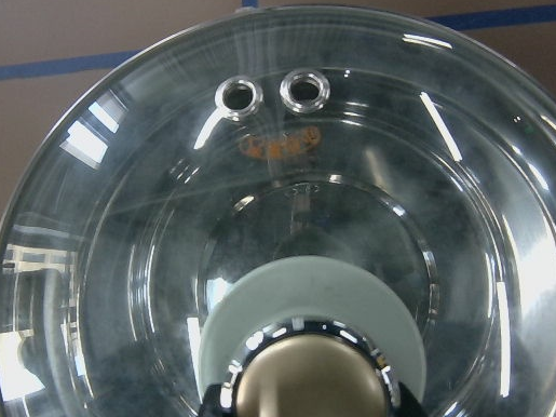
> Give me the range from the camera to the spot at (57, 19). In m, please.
That's 0.330 m.
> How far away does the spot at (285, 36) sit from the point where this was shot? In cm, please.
Somewhere near 18.6 cm.
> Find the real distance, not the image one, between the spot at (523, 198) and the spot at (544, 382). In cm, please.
Around 7.4 cm, point to point.
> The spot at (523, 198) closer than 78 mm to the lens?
No
